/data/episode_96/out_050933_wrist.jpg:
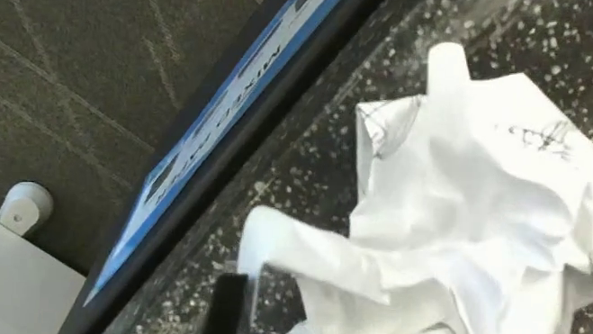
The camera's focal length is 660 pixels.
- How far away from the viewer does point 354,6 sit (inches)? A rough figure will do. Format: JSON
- {"answer_in": 14}
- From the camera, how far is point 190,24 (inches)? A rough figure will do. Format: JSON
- {"answer_in": 40}
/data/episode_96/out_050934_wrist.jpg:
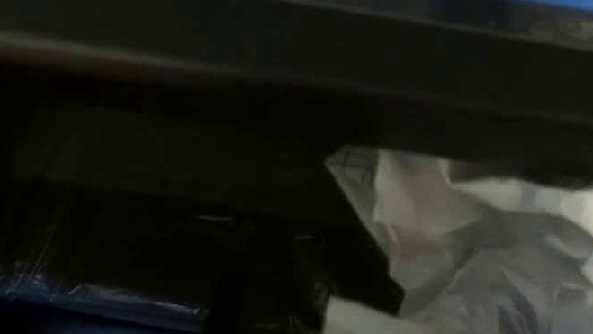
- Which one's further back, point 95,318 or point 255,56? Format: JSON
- {"answer": "point 95,318"}
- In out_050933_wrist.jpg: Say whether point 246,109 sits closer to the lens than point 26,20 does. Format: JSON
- {"answer": true}
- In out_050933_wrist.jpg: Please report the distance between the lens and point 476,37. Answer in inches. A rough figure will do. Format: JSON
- {"answer_in": 7}
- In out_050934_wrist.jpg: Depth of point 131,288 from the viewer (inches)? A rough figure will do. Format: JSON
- {"answer_in": 19}
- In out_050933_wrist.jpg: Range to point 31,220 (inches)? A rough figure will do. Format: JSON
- {"answer_in": 43}
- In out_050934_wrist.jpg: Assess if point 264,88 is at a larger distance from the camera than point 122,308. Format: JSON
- {"answer": false}
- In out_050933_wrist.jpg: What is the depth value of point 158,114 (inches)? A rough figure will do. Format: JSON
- {"answer_in": 42}
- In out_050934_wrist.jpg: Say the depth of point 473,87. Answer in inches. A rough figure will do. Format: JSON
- {"answer_in": 4}
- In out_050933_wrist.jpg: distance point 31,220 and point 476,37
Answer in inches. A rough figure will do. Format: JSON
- {"answer_in": 41}
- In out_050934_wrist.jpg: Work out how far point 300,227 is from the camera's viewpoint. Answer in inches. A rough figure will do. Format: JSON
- {"answer_in": 20}
